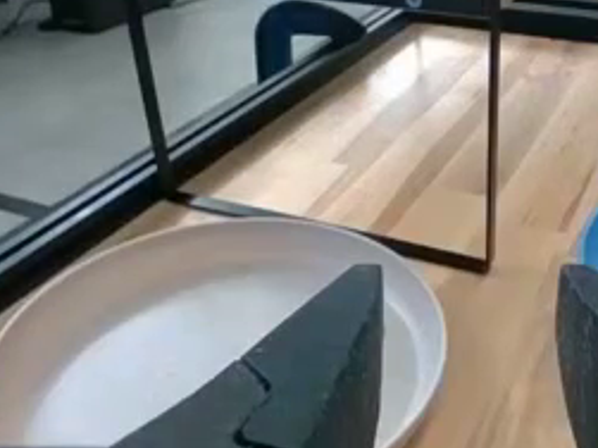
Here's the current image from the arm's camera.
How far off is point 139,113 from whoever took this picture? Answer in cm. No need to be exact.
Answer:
Approximately 295 centimetres.
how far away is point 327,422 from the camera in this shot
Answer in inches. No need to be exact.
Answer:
Approximately 3 inches.
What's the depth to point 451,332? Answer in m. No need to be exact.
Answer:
Approximately 0.35 metres.
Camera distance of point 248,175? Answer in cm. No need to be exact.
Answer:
Approximately 50 centimetres.
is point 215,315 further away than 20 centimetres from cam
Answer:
Yes.
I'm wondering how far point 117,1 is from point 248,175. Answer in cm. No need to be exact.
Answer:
Approximately 349 centimetres.
